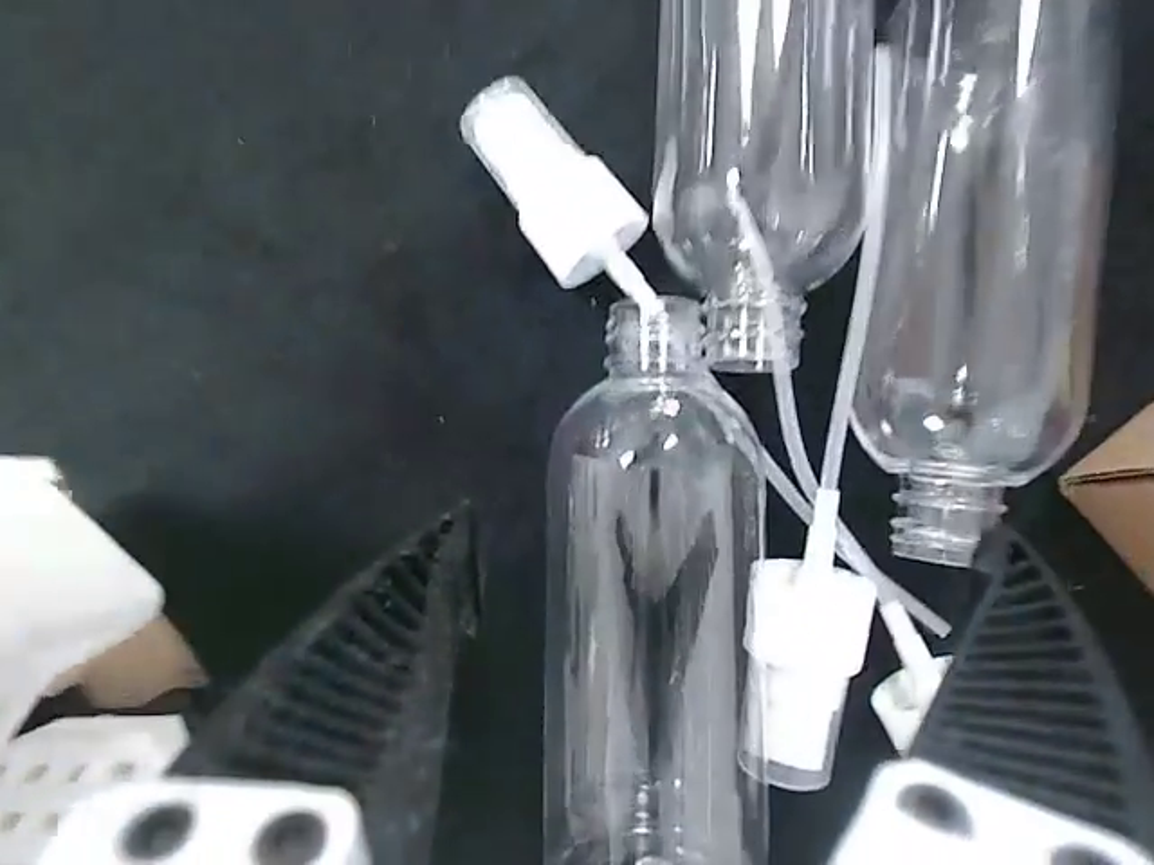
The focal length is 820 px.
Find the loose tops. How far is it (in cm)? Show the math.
Position in the image: (558, 182)
Edge pixels: (520, 226), (605, 164)
Size in pixels = √((605 − 520)² + (226 − 164)²) = 105 px
Real size ≈ 2.2 cm
Distance from the camera = focal length × real size ÷ size in pixels = 820 × 2.2 ÷ 105 = 17.2 cm
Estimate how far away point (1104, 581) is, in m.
0.17
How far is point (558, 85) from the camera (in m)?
0.19
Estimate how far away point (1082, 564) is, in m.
0.17
